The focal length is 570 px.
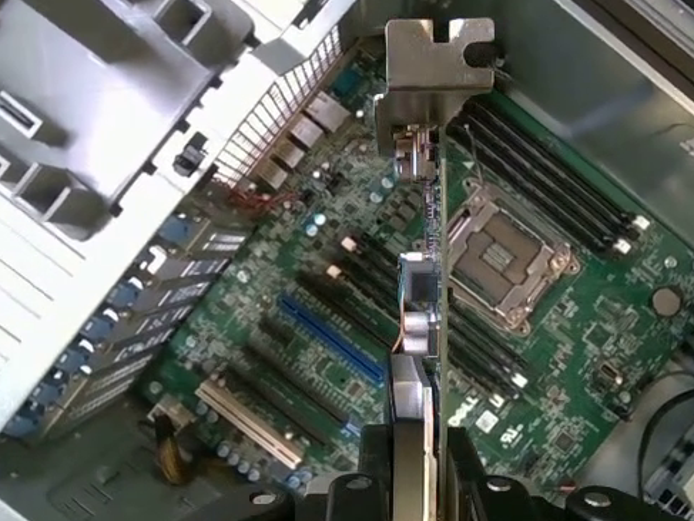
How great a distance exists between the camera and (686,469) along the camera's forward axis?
1.039ft

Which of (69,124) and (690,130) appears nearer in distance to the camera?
(690,130)

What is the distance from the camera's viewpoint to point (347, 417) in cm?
38.8

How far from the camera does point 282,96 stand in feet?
0.96

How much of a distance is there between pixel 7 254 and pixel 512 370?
0.38 meters

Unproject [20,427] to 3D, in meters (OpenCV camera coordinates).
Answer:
(-0.159, 0.082, 0.279)

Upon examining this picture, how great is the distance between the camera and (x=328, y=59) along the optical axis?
0.34 metres

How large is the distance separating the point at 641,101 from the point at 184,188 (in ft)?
0.71

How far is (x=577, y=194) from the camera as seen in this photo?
381 mm

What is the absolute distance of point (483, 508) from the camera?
10.3cm

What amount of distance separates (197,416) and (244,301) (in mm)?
88

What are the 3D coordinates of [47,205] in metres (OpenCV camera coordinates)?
(-0.202, -0.037, 0.389)

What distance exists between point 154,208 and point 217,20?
202 mm

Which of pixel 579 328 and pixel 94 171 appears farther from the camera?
pixel 94 171

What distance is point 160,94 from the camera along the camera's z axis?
412 mm

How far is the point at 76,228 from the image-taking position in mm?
410

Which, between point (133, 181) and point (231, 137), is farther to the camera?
point (133, 181)
